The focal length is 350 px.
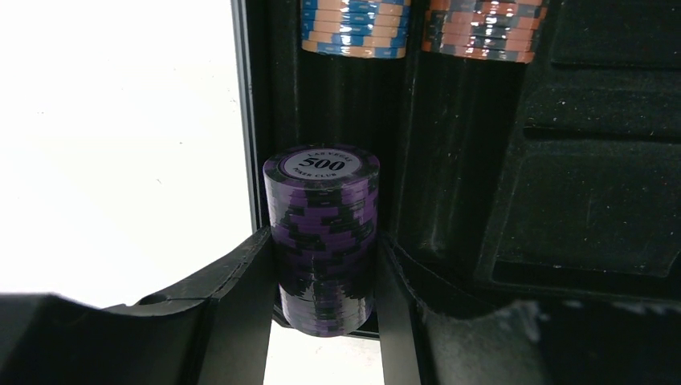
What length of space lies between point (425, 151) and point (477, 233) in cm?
4.7

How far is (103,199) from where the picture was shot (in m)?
0.218

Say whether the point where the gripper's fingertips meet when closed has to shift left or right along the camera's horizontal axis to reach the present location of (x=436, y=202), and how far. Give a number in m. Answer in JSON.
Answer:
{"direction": "right", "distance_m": 0.054}

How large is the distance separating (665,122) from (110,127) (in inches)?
10.62

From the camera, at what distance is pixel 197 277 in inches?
3.55

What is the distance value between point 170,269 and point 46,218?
0.090m

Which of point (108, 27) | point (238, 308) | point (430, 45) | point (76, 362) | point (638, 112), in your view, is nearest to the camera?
point (76, 362)

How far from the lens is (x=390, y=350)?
0.318 ft

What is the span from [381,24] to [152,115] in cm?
13.6

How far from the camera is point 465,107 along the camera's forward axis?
0.504 ft

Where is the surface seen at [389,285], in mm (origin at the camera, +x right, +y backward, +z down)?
(15, -101, 26)

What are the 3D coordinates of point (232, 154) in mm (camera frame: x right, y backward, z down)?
(-58, -190, -23)

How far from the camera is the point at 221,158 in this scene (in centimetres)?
19.2

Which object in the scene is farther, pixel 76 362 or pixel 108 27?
pixel 108 27

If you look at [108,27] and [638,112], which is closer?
[638,112]

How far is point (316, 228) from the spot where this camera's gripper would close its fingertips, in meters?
0.038

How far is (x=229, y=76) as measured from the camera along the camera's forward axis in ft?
0.559

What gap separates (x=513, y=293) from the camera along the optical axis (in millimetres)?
173

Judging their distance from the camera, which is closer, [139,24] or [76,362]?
[76,362]

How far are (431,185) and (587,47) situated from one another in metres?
0.084

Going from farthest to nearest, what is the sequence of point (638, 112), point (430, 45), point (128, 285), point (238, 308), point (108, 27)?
1. point (128, 285)
2. point (108, 27)
3. point (638, 112)
4. point (430, 45)
5. point (238, 308)

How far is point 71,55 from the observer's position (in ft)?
0.579

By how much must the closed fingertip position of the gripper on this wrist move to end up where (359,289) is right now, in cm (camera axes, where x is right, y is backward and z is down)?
(1.3, 1.8, 1.8)

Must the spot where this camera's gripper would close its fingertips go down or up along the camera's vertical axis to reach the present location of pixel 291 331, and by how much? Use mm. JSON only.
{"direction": "down", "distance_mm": 80}

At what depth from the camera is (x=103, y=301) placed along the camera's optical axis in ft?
0.871

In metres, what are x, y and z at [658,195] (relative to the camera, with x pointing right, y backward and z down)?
(0.148, -0.159, -0.001)

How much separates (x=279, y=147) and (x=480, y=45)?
8.3 centimetres
